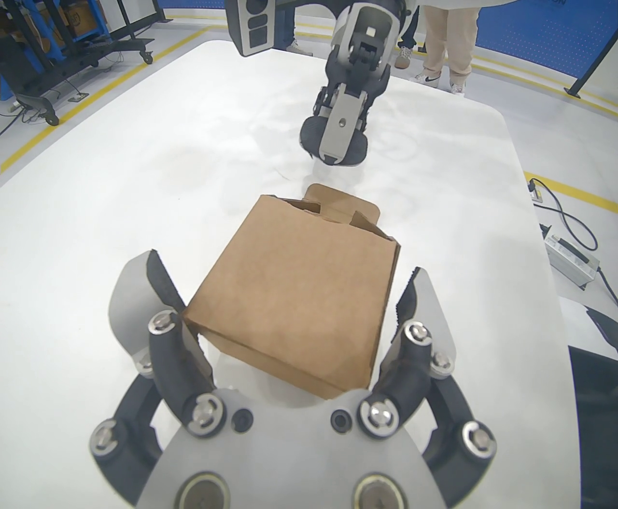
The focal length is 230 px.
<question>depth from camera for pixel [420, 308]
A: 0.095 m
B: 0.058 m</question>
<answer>A: 0.095 m</answer>
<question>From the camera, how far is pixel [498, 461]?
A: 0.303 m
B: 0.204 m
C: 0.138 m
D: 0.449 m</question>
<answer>C: 0.138 m</answer>
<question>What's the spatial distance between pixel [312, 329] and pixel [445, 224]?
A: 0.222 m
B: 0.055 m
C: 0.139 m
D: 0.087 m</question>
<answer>A: 0.222 m</answer>
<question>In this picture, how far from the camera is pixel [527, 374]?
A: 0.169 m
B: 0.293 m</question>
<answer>A: 0.169 m</answer>
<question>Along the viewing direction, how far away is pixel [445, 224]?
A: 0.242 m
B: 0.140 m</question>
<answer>A: 0.242 m</answer>
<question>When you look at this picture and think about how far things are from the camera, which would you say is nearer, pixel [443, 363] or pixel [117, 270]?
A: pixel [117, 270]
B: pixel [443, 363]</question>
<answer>B: pixel [443, 363]</answer>
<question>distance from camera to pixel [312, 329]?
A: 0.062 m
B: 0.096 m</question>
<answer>B: 0.096 m</answer>
